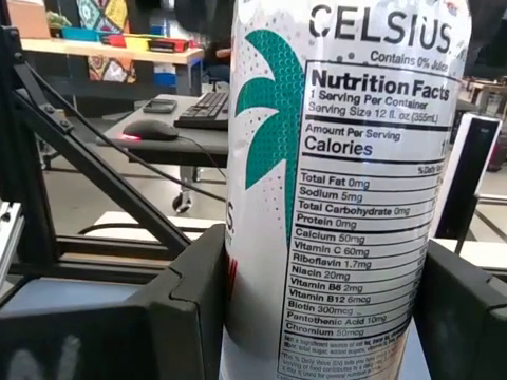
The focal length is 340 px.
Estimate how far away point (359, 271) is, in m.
0.07
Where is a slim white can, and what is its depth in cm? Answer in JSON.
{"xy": [346, 67], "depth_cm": 6.4}
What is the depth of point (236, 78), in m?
0.07
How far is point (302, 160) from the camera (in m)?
0.07
